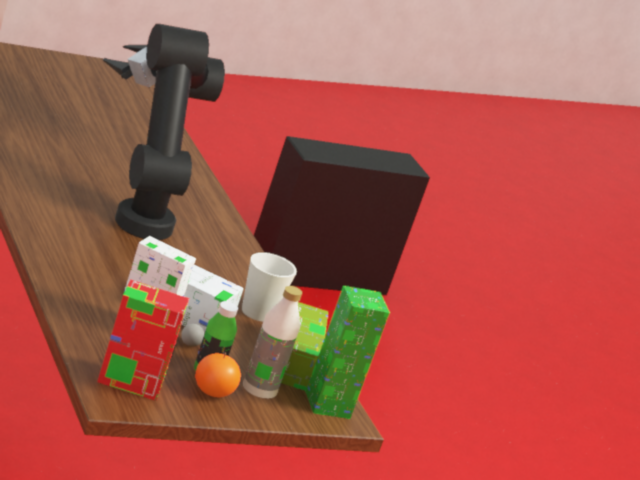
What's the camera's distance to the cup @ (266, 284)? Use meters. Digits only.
3.25
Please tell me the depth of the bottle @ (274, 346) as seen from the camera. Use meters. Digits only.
3.01
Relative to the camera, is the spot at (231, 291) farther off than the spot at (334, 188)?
Nope.
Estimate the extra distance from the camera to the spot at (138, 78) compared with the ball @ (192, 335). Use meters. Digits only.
0.61
